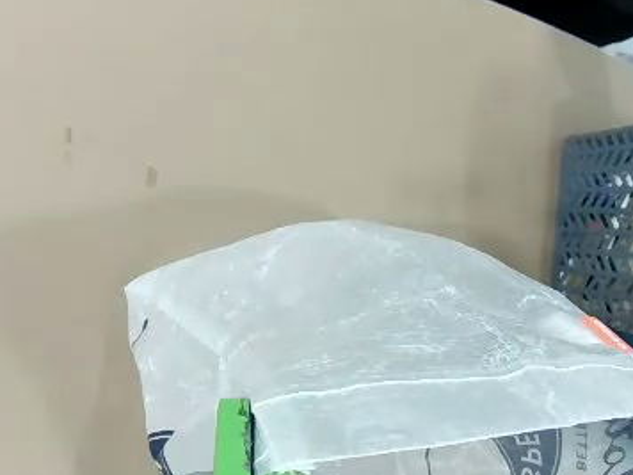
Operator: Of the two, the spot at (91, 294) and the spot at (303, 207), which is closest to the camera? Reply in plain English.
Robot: The spot at (91, 294).
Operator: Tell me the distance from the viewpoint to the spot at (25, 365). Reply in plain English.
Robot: It's 0.268 meters away.
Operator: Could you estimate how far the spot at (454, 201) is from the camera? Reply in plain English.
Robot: Maybe 0.387 meters.
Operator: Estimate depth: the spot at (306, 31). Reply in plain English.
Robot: Maybe 0.336 meters.
